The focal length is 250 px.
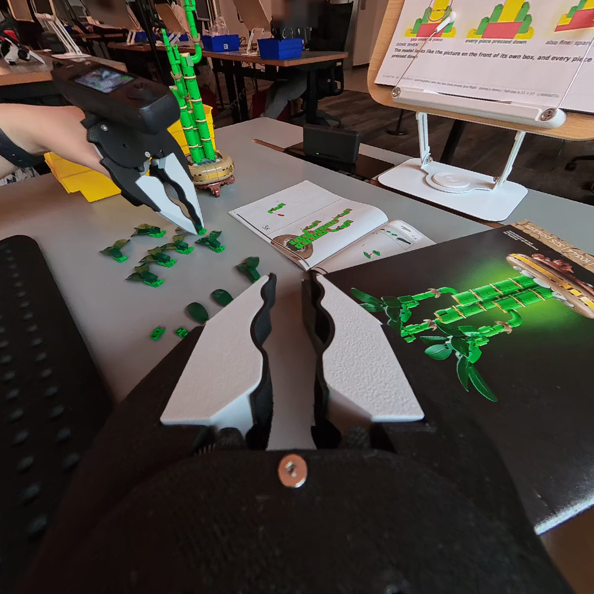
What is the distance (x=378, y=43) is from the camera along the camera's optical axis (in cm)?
38.5

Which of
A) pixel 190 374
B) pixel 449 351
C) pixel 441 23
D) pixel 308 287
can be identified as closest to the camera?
pixel 190 374

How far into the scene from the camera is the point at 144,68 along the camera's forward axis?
3343 mm

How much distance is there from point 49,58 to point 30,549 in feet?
7.517

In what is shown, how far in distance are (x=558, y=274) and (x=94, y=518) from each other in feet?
1.036

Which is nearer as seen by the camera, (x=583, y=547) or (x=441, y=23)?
(x=583, y=547)

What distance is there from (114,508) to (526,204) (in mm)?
589

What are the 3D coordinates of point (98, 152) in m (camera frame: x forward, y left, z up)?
(0.265, 0.211, 0.153)

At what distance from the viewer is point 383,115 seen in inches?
132.26

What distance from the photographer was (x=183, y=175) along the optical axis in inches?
12.93

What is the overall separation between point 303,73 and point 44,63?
72.80 inches

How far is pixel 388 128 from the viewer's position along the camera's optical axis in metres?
3.023

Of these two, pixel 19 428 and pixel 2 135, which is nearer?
pixel 19 428

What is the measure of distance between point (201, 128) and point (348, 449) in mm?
491

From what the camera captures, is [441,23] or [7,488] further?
[441,23]

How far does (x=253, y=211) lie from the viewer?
1.374 ft

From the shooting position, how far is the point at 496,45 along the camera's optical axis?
0.298 meters

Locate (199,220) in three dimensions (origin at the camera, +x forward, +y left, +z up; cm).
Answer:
(36.1, 14.1, 11.1)

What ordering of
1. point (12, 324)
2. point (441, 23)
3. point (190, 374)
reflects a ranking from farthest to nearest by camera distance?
point (441, 23) > point (12, 324) > point (190, 374)

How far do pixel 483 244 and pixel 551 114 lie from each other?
180mm

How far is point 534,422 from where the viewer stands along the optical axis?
0.456 ft

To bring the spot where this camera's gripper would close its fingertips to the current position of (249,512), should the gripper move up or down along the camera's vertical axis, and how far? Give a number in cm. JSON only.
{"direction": "down", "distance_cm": 5.2}

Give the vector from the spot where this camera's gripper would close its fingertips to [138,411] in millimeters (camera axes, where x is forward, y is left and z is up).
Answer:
(-88, 40, -43)

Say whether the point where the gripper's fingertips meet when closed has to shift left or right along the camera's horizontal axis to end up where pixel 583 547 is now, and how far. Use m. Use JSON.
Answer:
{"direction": "right", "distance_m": 0.175}

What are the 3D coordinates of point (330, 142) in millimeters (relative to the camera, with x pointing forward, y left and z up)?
(534, -72, 331)

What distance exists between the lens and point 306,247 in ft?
1.126

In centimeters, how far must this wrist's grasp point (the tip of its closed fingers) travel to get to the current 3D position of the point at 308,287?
6.4
